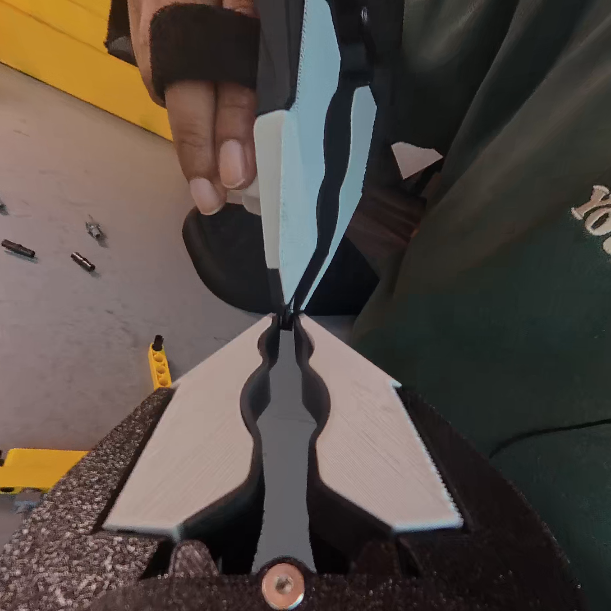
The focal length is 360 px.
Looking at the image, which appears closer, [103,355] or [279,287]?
[279,287]

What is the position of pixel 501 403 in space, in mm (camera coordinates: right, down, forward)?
(100, 51, 186)

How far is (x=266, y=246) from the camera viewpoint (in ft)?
0.459

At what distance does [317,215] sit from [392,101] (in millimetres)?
261

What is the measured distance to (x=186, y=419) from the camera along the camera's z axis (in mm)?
82

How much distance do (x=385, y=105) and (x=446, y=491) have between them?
0.589 feet

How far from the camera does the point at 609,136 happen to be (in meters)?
0.199

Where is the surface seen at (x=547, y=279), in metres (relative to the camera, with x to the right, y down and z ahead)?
(0.122, -0.012, 0.192)

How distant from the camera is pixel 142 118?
1.316ft

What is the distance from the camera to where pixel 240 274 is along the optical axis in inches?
10.76

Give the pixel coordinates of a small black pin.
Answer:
(286,321)

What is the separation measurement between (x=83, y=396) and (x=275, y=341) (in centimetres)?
11.7

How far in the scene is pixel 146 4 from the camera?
0.511 feet

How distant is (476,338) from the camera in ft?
0.666

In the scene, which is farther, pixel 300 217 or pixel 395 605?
pixel 300 217

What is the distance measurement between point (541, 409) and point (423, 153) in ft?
10.112

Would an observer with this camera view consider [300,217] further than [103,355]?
No

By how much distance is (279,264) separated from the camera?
138 millimetres
